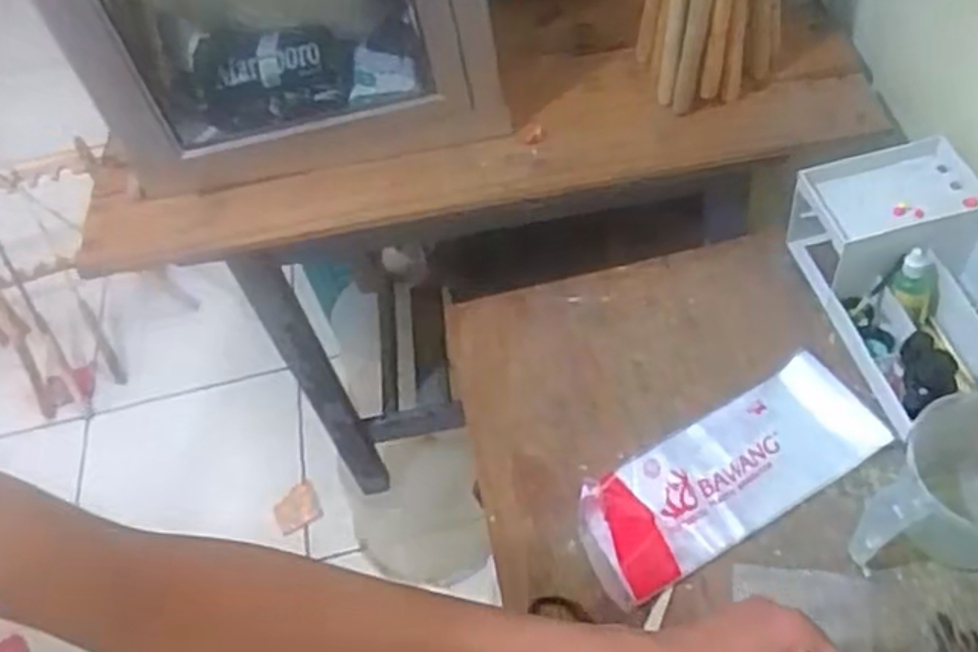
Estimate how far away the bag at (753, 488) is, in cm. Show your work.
Opposite edges: (590, 561), (854, 394)
Physical size ≈ 25.4 cm
Size in pixels = √((854 - 590)² + (561 - 394)²) = 312 px
Focal length ≈ 880 px
Depth = focal length × physical size / size in pixels = 880 × 25.4 / 312 = 71.6 cm
